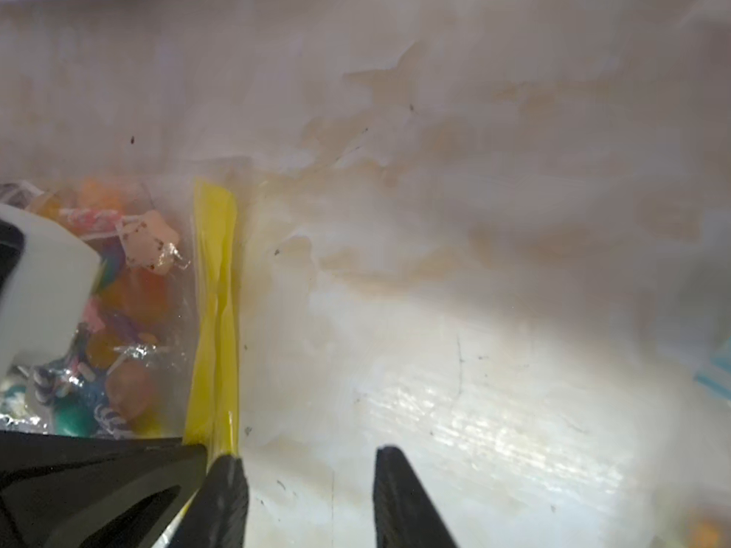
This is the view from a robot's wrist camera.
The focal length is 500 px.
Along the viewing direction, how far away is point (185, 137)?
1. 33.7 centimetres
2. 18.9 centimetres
2

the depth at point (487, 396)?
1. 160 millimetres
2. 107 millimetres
1

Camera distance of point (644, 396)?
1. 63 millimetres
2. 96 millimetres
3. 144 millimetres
3

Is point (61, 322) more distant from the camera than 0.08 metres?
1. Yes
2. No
1

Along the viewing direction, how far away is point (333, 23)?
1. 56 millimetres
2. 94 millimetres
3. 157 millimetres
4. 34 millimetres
3

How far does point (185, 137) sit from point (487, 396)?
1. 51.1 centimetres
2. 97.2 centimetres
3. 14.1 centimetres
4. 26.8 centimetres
3

